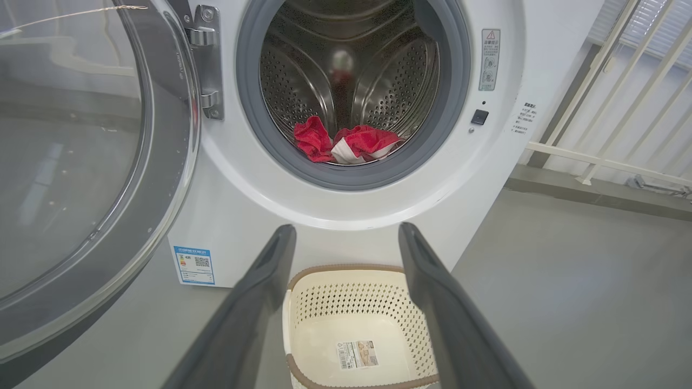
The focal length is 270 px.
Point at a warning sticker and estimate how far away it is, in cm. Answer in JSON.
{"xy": [491, 33], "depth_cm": 33.9}
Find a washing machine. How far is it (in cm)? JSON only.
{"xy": [474, 54], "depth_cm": 35.4}
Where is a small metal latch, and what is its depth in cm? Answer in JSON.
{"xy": [205, 31], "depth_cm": 30.4}
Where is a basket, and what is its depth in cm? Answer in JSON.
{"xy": [357, 338], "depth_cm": 54.1}
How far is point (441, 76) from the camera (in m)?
0.390
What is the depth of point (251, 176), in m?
0.435
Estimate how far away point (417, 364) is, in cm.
49.8
